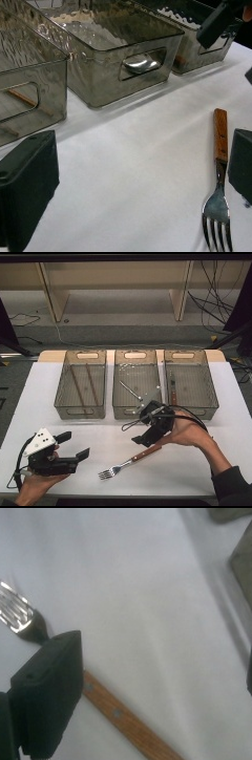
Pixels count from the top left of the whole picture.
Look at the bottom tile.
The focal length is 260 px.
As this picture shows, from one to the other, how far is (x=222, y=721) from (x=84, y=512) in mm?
209

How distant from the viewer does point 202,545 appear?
21.6 centimetres

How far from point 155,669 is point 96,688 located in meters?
0.047

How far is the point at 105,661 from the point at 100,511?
13.6cm

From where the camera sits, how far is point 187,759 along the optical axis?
0.178 meters

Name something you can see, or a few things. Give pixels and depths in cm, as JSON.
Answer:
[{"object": "fork", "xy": [131, 722], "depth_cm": 18.3}]

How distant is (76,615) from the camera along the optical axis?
0.680 feet

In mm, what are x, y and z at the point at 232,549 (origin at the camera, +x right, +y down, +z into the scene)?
(92, -73, 213)

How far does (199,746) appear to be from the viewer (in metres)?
0.179

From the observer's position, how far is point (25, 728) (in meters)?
0.065

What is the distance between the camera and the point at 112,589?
0.691 ft

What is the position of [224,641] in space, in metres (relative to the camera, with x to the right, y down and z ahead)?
(0.077, 0.006, 0.195)

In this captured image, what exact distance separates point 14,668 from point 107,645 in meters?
0.073

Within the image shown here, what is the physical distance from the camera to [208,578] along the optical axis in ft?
0.684

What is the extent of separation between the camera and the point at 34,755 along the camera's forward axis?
65 mm

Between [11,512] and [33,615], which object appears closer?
[33,615]

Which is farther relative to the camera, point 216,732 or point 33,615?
point 33,615
